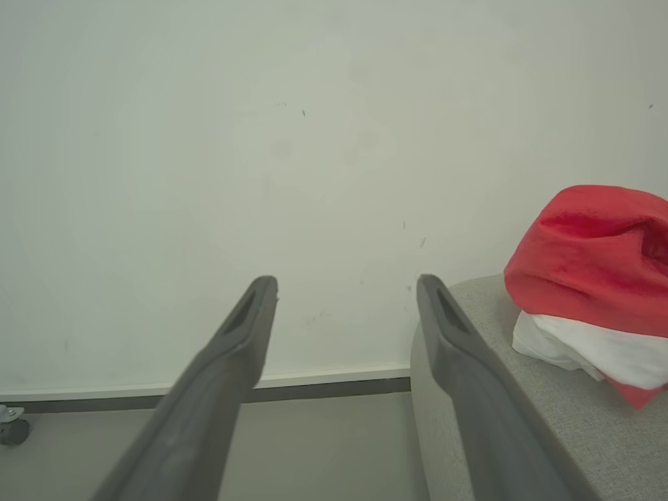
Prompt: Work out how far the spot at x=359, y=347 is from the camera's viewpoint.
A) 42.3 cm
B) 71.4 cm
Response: B

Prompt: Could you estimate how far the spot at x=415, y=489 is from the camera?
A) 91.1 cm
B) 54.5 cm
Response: B

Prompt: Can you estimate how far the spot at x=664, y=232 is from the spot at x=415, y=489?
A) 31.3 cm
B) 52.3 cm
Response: B

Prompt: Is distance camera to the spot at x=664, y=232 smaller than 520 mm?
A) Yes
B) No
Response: A

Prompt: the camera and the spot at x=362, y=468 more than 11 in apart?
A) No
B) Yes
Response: B

